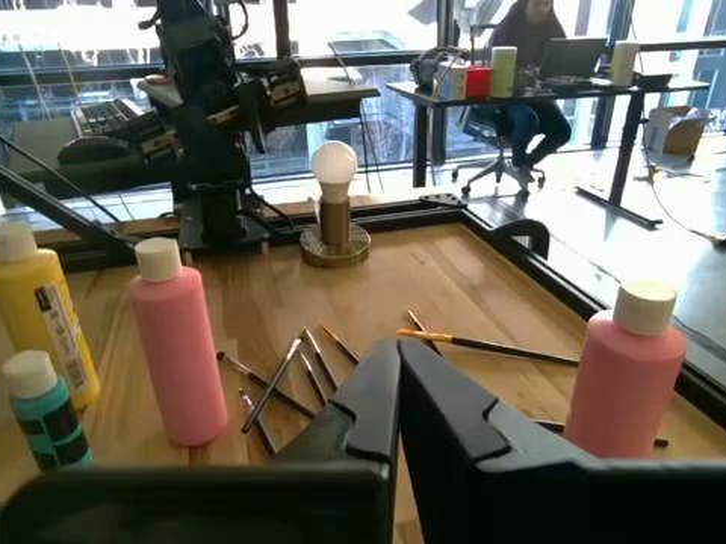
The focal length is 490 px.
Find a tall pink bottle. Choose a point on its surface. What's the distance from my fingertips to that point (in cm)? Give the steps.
Where the fingertips would meet: at (405, 355), depth ≈ 10.9 cm
Tall pink bottle: at (168, 301), depth ≈ 32.0 cm
Ahead = object depth - fingertip depth = 32.0 - 10.9 = 21.1 cm
Right of the fingertips ≈ -13.4 cm
Down from the fingertips ≈ 0.1 cm
Distance = √(ahead² + right² + down²) = √(21.1² + (-13.4)² + 0.1²) = 25.0 cm
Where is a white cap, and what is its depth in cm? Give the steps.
Pixel: (645, 296)
Opposite edges: (638, 332), (651, 280)
Apparent span = √((651 - 638)² + (332 - 280)²) = 54 px
True span ≈ 2.9 cm
Distance from the camera = focal length · true span / apparent span = 490 · 2.9 / 54 = 26.3 cm
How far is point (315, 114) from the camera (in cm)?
109.4
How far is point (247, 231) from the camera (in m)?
0.70
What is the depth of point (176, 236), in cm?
72.9
